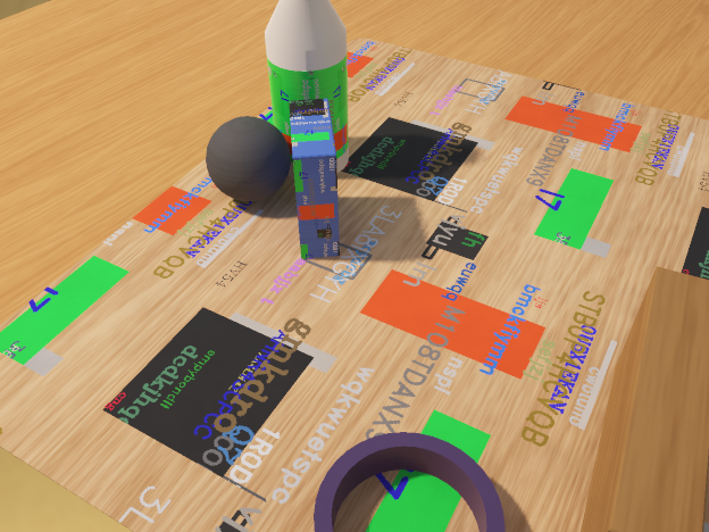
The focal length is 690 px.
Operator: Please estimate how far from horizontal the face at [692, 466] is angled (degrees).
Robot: 0
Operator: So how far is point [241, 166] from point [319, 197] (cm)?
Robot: 7.9
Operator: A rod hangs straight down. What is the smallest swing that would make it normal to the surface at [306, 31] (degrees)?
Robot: 61
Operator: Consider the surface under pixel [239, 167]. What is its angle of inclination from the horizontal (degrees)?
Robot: 66
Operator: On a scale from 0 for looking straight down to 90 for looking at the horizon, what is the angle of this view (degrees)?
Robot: 46
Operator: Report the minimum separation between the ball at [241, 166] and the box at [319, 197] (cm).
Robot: 0.5
